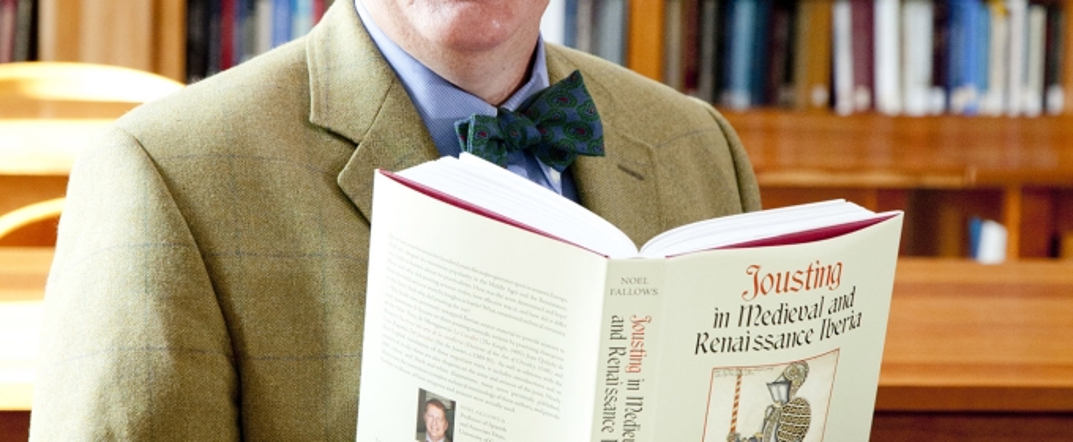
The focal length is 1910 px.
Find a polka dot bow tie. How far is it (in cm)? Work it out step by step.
Position in the image: (538, 127)
Edge pixels: (459, 141), (598, 117)
Apparent span = √((598 − 459)² + (141 − 117)²) = 141 px
Real span ≈ 11.0 cm
Distance from the camera = focal length × real span / apparent span = 1910 × 11.0 / 141 = 149.0 cm
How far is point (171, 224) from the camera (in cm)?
134.1
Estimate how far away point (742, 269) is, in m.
1.237
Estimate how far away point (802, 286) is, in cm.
125.6
